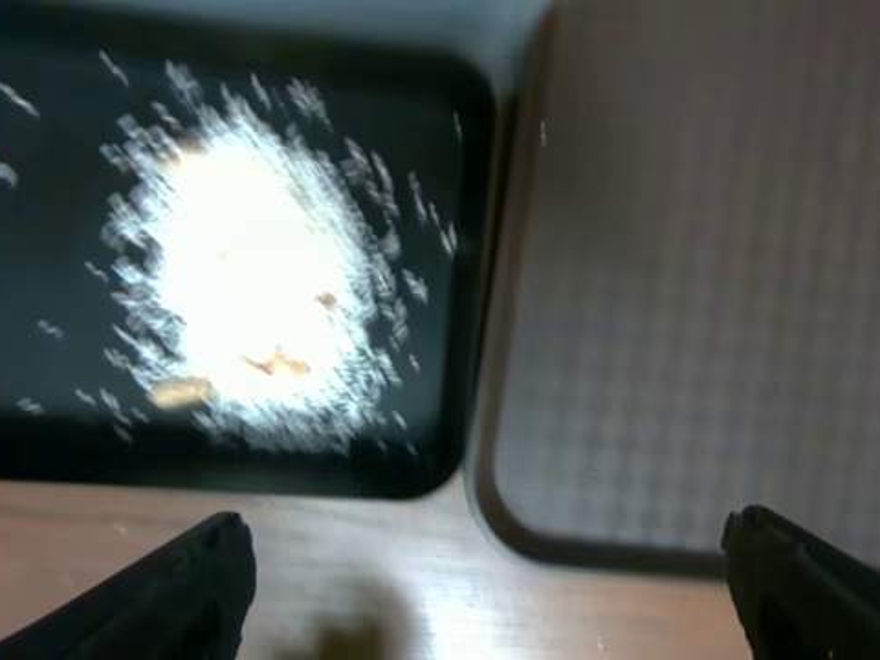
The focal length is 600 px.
Teleop check: in the wrist view, should I jog up or down to line up with the white scrap near (10, 92), and how far?
[a] down: 2.1 in [b] up: 2.1 in
=> [b]
Is the white scrap near (10, 92) left or right of the robot hand?
[a] left [b] right
=> [a]
